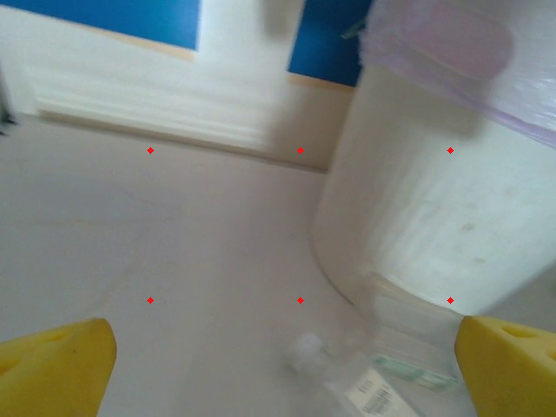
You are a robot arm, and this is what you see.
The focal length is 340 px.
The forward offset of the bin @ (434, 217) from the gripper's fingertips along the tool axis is 6.3 inches.
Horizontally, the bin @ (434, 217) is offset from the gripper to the right.
